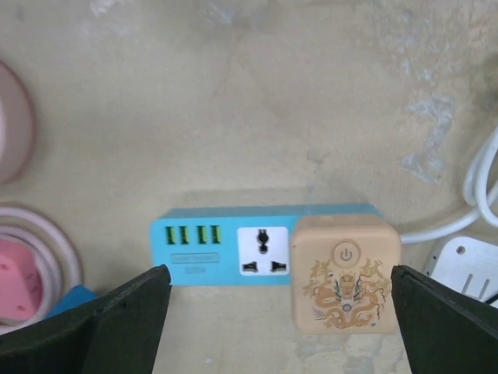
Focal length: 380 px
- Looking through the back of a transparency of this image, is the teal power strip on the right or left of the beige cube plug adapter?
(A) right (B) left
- (A) right
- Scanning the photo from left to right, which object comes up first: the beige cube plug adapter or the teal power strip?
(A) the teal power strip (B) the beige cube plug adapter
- (A) the teal power strip
